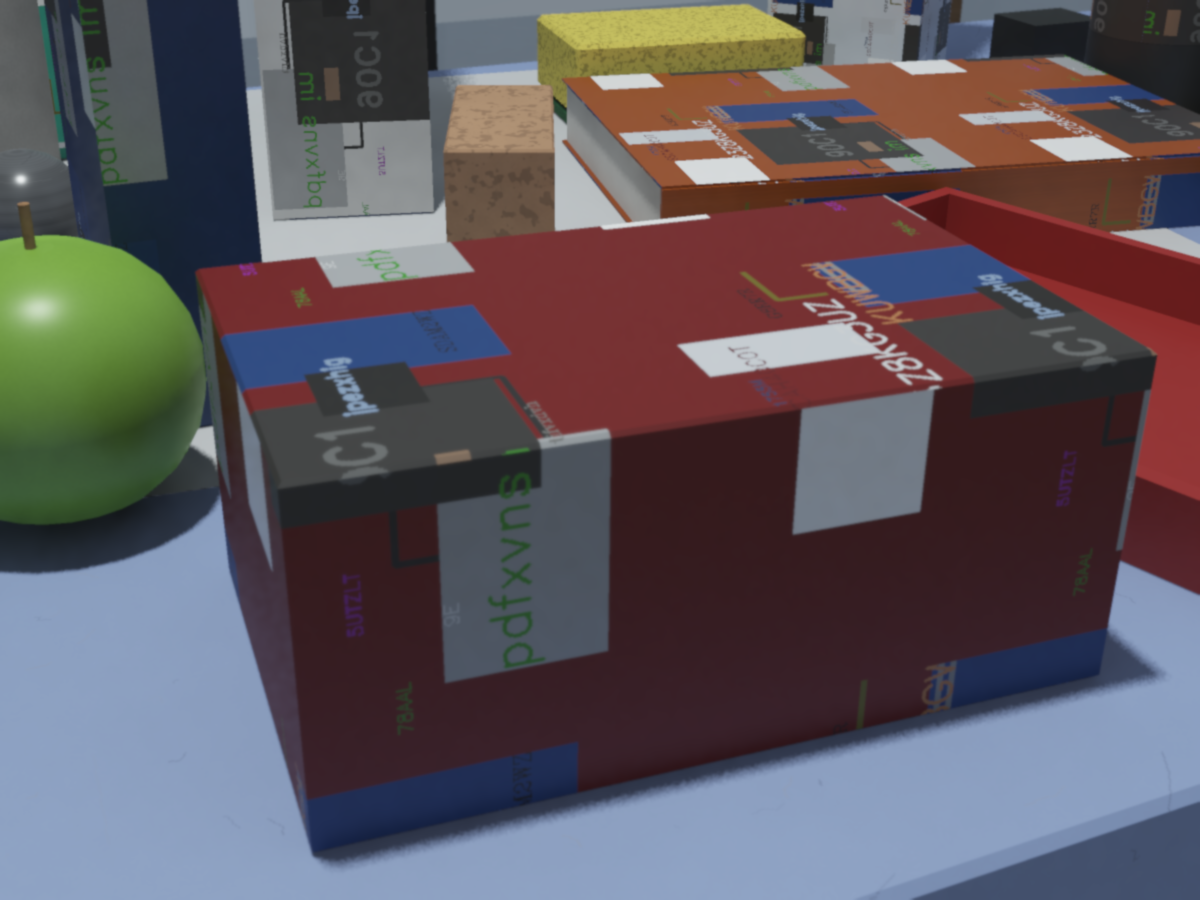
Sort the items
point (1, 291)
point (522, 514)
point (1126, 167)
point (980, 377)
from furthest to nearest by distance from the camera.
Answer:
1. point (1126, 167)
2. point (1, 291)
3. point (980, 377)
4. point (522, 514)

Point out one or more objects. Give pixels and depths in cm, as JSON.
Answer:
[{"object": "book", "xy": [889, 139], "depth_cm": 56.8}]

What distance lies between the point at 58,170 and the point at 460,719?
310 mm

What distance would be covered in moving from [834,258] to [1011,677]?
9.2cm

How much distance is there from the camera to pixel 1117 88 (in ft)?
2.101

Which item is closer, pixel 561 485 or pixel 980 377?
pixel 561 485

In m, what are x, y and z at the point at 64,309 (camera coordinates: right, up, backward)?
(-0.113, 0.030, -0.331)

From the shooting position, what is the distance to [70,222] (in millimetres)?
499

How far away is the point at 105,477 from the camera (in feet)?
1.116

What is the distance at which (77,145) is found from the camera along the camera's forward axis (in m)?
0.416

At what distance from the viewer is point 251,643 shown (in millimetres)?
317

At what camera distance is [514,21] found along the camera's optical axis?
5284mm

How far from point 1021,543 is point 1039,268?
24.3 centimetres

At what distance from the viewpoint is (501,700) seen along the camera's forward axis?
0.862 ft

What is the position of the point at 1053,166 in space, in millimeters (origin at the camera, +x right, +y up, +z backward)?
(158, 99, -543)

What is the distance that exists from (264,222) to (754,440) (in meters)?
0.347

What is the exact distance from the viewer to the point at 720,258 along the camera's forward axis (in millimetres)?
322

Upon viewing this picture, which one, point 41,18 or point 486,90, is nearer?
point 486,90
